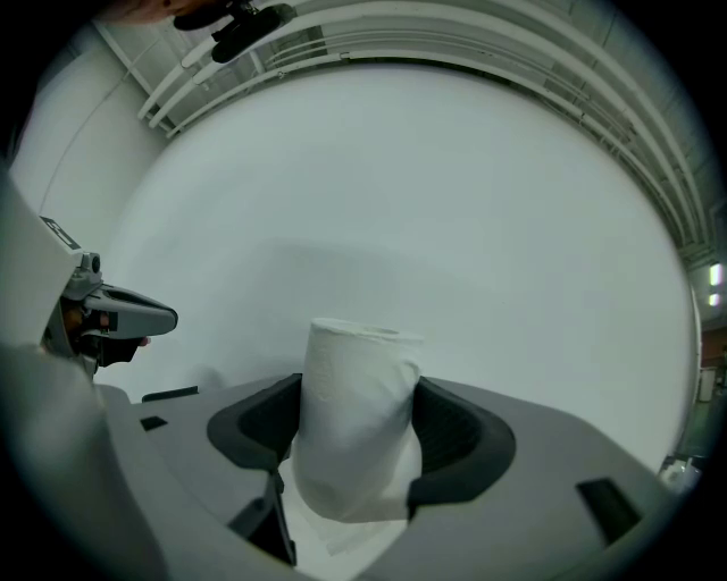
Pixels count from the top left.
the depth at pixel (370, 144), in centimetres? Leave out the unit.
25.3

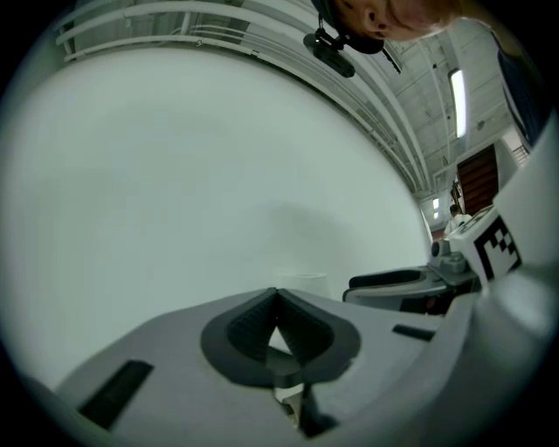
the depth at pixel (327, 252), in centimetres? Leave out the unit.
28.0

